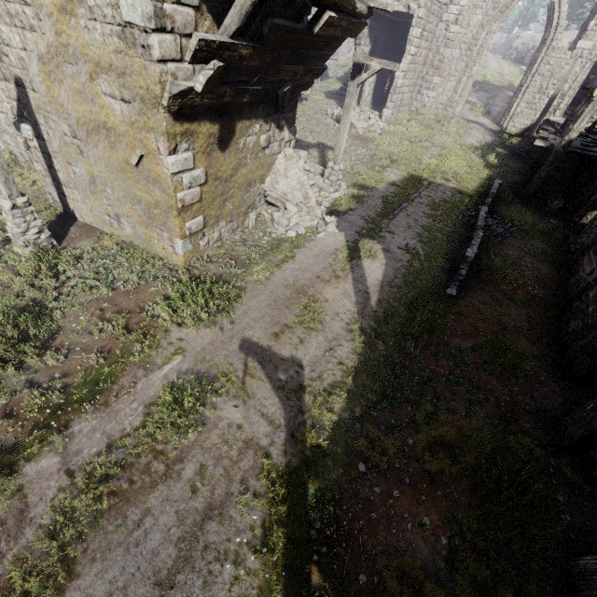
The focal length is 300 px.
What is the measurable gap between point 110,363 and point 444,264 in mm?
10025

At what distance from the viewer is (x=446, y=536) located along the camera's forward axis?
15.6 ft

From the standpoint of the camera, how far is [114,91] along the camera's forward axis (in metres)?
6.35

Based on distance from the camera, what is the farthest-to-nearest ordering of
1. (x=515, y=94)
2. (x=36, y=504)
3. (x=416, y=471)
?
(x=515, y=94)
(x=416, y=471)
(x=36, y=504)

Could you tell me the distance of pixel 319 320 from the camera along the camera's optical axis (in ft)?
25.0

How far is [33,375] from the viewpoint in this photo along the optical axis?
5996mm

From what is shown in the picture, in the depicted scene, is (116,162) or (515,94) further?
(515,94)

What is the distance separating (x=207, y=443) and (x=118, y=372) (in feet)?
8.10

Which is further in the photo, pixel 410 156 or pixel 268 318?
pixel 410 156

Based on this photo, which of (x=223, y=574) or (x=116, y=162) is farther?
(x=116, y=162)

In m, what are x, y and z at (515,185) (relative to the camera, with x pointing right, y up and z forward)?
(11.01, 5.75, 15.16)

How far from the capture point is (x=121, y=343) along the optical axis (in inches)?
262

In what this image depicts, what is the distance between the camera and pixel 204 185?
799 centimetres

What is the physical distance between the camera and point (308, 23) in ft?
22.8

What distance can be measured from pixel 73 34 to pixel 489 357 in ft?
38.2

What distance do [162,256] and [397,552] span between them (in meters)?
8.52

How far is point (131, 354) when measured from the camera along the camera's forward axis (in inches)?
254

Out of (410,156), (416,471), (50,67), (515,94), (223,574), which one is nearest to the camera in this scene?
(223,574)

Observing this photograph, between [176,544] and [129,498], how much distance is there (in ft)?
3.34

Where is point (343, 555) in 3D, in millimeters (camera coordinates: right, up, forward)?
(678, -3854, 4477)

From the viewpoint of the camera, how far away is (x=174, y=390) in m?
5.86

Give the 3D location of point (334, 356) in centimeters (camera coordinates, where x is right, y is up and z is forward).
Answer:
(82, -134, 686)

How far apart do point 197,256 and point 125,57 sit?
4.69m
